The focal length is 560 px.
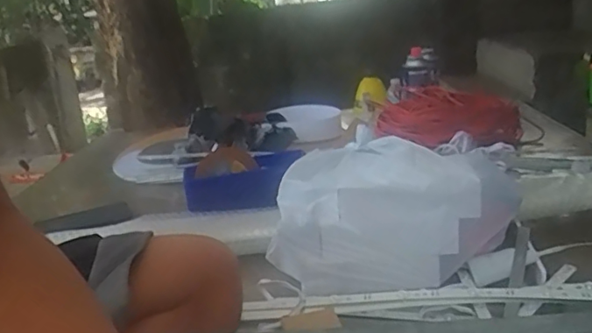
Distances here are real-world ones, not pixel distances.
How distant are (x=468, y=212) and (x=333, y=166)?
0.177m

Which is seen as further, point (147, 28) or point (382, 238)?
point (147, 28)

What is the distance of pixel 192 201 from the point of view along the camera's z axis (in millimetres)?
853

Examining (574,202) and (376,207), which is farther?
(574,202)

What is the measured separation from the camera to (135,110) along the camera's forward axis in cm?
211.3

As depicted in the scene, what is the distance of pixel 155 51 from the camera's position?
82.77 inches

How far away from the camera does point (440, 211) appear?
64.2cm

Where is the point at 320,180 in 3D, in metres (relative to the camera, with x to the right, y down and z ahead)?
(0.031, 0.018, 0.691)

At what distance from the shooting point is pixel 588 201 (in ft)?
2.434

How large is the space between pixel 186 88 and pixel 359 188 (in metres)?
1.613

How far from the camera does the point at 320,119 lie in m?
1.330

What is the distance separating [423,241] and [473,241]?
0.215 ft

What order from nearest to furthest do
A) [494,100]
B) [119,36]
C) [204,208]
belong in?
[204,208] → [494,100] → [119,36]

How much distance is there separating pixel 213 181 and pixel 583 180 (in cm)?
53.6

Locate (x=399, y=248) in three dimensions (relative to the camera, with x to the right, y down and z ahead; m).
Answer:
(0.123, 0.097, 0.662)

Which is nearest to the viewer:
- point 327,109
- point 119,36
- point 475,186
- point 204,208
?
point 475,186

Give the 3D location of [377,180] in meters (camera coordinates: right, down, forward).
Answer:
(0.096, 0.016, 0.658)

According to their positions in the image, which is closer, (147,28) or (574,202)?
(574,202)

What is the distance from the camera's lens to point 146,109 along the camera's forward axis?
7.026 feet

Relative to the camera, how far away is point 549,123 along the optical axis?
1260mm

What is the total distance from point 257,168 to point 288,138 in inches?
13.06

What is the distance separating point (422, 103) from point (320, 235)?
1.832ft

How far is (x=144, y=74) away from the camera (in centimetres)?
210.8
